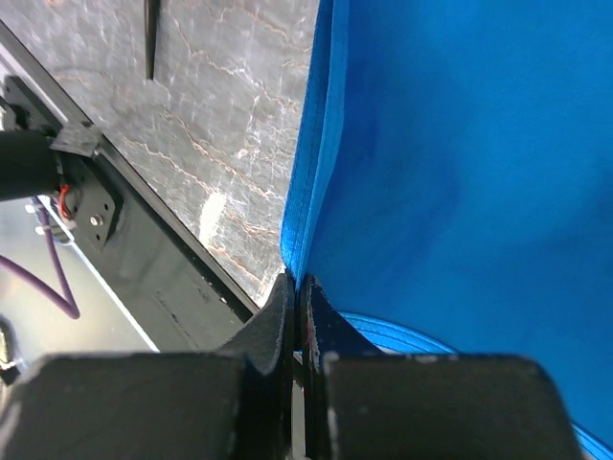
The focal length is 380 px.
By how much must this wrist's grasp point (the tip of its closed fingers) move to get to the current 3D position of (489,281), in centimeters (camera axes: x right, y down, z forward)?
(9.2, 0.4, 3.1)

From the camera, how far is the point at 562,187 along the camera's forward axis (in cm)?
15.7

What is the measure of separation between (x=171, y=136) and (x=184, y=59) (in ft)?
0.182

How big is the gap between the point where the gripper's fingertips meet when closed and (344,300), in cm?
6.0

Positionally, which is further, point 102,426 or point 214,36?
point 214,36

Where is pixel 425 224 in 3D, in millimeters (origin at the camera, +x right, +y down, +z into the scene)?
(60, -3, 186)

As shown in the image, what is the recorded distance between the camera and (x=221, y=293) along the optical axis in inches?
11.71

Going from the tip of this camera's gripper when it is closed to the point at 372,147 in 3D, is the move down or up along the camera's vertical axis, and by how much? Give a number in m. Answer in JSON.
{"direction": "up", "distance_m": 0.063}

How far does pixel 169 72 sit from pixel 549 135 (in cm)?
23.8

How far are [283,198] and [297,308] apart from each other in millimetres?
137

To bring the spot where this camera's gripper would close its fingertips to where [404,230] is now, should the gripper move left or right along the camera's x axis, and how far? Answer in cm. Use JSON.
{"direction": "right", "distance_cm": 5.3}

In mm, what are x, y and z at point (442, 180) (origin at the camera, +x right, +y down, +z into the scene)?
(66, -24, 178)

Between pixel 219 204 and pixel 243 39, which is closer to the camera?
pixel 243 39

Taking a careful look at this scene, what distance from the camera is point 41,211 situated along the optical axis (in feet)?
1.399

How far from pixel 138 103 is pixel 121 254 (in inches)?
5.77

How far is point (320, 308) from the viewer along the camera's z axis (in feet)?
0.344

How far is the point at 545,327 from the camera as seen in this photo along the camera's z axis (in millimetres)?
174

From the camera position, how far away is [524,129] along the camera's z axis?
0.518 feet

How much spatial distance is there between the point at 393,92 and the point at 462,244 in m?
0.081

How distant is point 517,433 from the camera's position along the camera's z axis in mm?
30

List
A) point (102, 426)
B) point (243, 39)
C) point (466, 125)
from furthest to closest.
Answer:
point (243, 39)
point (466, 125)
point (102, 426)

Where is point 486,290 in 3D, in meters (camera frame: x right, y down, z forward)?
(0.089, 0.029, 0.182)

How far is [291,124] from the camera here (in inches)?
8.66

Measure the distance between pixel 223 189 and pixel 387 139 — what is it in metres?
0.127

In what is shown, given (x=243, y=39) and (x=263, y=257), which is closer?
(x=243, y=39)

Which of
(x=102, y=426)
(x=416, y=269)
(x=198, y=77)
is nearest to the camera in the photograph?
(x=102, y=426)

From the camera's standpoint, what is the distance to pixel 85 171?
340mm
